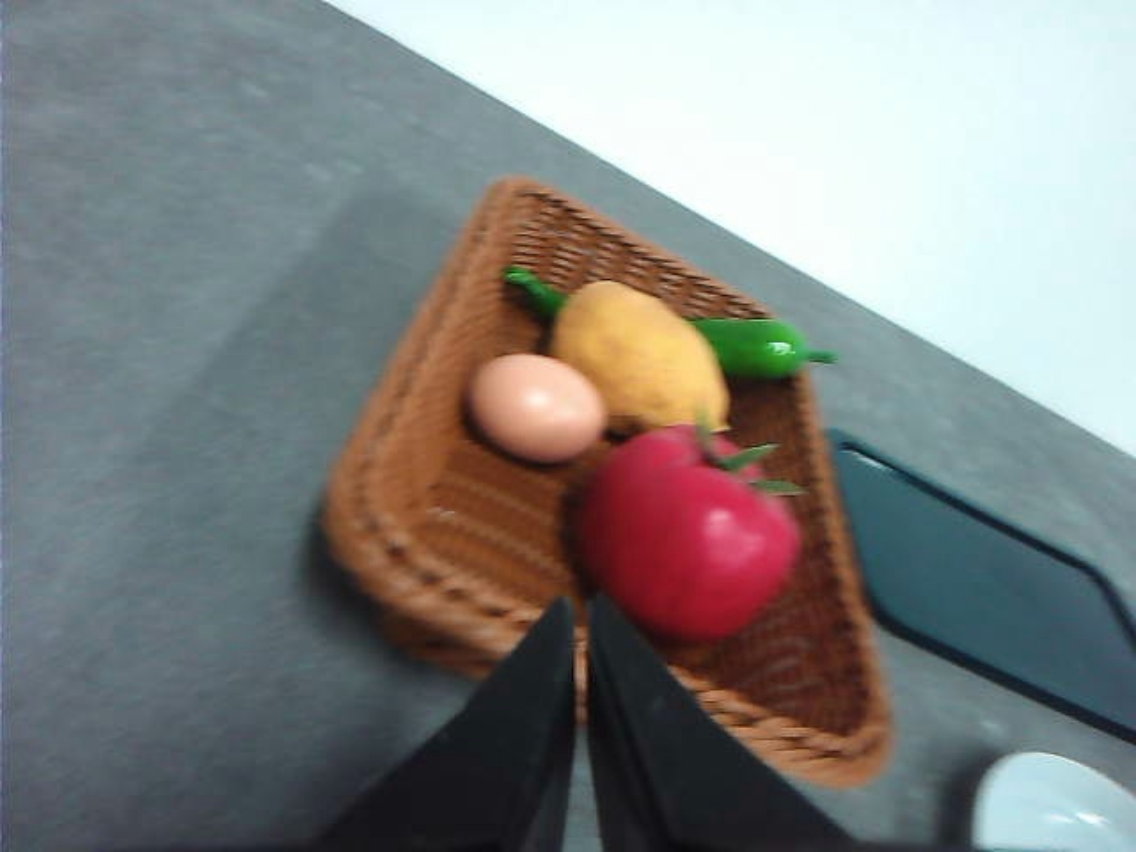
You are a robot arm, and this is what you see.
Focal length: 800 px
### What's the grasp width for the pale pinkish fruit at (x=535, y=405)?
A: 1.8 centimeters B: 11.1 centimeters C: 3.4 centimeters D: 6.1 centimeters
D

### Estimate the real-world distance between the tomato at (x=687, y=538) and the green pepper at (x=755, y=343).
A: 18.0 centimeters B: 34.0 centimeters
A

### The orange-yellow fruit at (x=643, y=352) from the pale pinkish fruit at (x=535, y=405), distance?
A: 6.2 centimeters B: 11.9 centimeters C: 42.9 centimeters D: 22.5 centimeters
A

